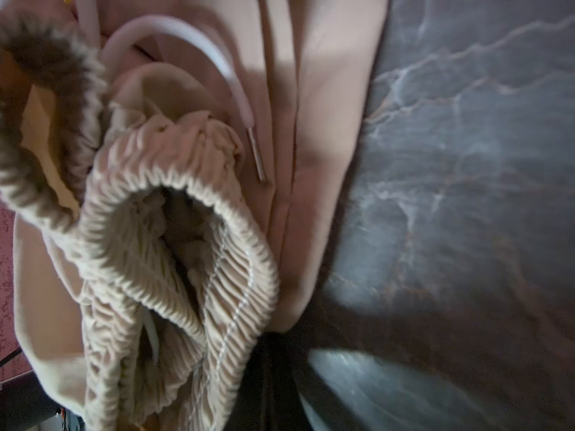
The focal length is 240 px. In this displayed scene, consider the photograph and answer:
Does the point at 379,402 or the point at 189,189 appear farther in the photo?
the point at 379,402

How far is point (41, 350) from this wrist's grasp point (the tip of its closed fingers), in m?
0.114

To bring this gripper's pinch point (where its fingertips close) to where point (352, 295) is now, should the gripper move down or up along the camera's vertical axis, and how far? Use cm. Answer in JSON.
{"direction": "up", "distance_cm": 2.5}

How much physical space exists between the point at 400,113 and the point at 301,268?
0.052 meters

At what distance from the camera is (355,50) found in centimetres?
6.9

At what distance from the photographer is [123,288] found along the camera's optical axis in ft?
0.206

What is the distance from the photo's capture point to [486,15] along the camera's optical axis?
0.058m

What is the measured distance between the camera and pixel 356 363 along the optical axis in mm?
80

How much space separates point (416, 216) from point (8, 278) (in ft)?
2.609

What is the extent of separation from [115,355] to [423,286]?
0.303 ft

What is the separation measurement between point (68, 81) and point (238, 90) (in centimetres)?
4.3

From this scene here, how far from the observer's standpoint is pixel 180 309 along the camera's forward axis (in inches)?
2.99

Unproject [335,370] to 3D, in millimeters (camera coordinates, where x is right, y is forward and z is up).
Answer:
(16, 84, -48)

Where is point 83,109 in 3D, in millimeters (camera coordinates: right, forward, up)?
(-48, 52, 23)

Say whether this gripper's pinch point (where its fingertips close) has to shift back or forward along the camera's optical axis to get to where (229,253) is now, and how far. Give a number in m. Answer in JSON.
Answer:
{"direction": "back", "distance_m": 0.022}

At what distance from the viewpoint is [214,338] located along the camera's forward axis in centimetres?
7.3

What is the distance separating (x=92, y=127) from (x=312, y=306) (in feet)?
0.270

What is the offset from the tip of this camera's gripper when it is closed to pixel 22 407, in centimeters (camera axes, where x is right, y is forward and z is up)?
(-30.7, 16.8, -16.8)

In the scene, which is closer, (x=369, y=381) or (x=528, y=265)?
(x=528, y=265)

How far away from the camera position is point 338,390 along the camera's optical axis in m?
0.084

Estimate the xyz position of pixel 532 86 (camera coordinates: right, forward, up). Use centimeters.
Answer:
(5.0, 5.5, 2.5)

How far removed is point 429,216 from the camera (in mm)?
66

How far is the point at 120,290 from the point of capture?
0.066 meters
